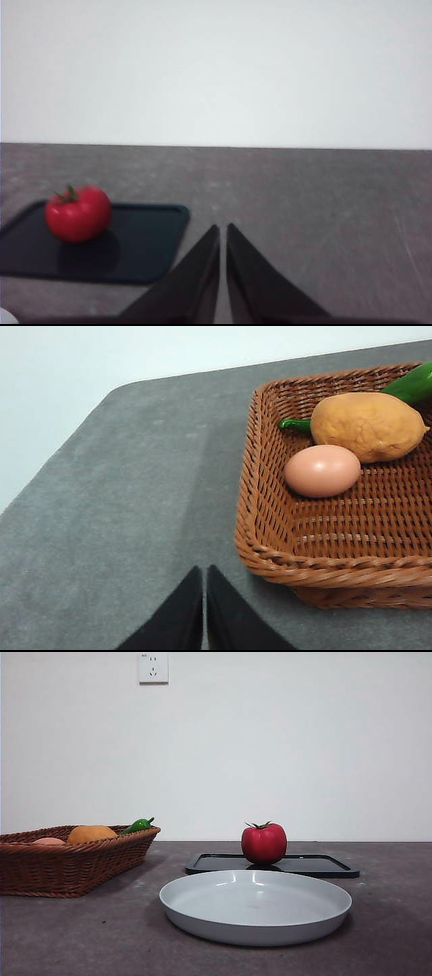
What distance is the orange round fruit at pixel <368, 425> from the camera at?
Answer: Approx. 311 millimetres.
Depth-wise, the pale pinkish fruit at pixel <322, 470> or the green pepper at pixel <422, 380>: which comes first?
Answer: The pale pinkish fruit.
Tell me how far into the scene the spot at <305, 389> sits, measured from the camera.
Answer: Approx. 417 millimetres.
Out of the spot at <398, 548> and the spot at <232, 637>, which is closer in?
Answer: The spot at <232, 637>.
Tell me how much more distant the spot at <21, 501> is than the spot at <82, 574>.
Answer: Approx. 111 millimetres.
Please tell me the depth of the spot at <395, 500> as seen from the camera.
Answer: Approx. 301 millimetres.
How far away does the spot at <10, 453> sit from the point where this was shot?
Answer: Approx. 827 millimetres.
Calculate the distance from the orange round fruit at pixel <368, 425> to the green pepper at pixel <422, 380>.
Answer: Approx. 87 millimetres.
